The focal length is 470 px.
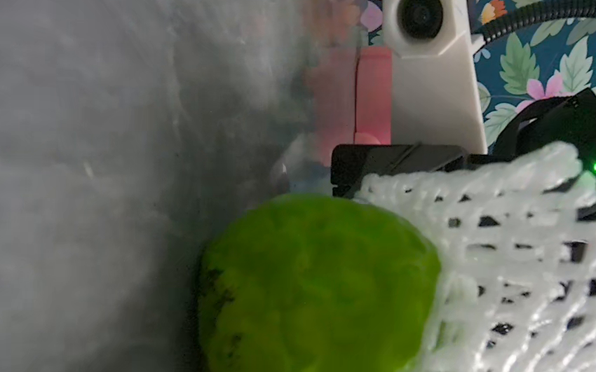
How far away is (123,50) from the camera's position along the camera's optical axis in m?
0.091

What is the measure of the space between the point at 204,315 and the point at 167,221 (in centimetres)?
2.1

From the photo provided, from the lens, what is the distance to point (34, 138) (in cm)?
7.0

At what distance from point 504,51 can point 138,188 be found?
0.689 metres

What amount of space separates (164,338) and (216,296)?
1.4 cm

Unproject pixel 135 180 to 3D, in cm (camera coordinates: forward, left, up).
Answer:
(9.3, 3.0, 0.0)

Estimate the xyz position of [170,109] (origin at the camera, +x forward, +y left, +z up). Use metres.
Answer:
(0.106, 0.026, 0.014)

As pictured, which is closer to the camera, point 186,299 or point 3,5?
point 3,5

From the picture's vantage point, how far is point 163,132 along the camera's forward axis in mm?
103

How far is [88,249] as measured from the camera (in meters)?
0.080

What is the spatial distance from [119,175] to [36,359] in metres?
0.032

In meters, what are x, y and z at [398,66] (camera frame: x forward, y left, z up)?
(0.220, -0.046, 0.049)

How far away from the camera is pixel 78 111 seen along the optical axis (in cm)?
7.9

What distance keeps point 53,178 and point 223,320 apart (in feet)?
0.139

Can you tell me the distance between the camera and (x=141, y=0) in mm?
98

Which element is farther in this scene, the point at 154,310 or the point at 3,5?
the point at 154,310

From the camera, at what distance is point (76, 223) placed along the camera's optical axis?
77mm

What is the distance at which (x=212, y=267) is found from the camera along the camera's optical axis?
106 mm

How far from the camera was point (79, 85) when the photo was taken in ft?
0.259
